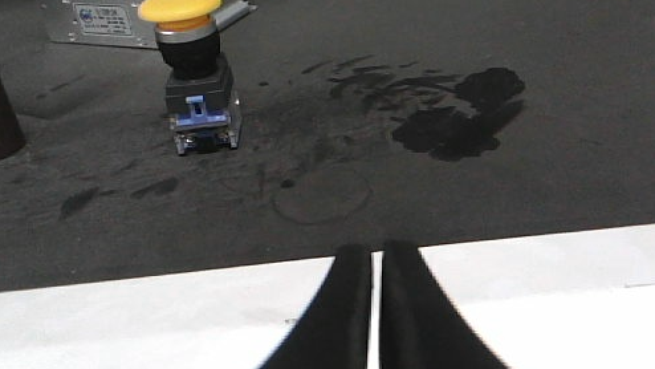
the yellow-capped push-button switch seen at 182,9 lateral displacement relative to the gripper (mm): left 86
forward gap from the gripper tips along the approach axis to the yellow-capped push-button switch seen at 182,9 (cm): 20.2
